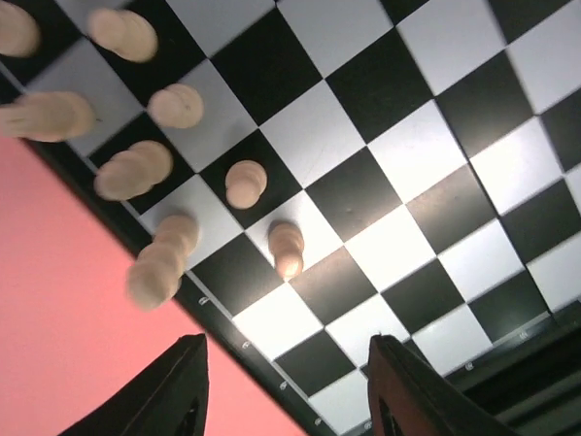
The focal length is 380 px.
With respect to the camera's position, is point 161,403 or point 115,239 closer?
point 161,403

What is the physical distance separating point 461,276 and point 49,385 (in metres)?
0.223

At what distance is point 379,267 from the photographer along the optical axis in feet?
0.578

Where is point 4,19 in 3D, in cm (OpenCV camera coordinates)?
(-9.5, -6.6, 12.4)

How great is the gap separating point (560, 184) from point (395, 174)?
0.076 meters

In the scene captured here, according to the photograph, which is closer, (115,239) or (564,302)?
(115,239)

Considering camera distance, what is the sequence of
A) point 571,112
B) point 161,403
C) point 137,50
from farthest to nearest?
1. point 571,112
2. point 137,50
3. point 161,403

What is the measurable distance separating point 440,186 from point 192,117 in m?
0.107

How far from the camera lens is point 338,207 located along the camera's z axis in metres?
0.165

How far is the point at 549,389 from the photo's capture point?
229mm

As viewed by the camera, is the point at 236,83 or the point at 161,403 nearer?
the point at 161,403

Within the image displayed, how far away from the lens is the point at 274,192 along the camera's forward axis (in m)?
0.162

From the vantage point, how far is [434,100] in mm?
153

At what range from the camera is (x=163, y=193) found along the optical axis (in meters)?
0.159

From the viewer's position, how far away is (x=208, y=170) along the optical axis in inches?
6.17

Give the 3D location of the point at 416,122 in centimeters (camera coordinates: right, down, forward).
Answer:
(5.1, -3.9, 15.5)

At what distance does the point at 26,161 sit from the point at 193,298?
95 mm

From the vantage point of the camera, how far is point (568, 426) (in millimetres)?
240

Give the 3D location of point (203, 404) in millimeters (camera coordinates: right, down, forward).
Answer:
(-21, 45, 91)

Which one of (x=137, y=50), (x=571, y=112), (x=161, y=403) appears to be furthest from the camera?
(x=571, y=112)

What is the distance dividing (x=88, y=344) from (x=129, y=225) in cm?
8.0

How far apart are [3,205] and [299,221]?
0.442ft

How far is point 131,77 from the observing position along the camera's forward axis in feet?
0.471
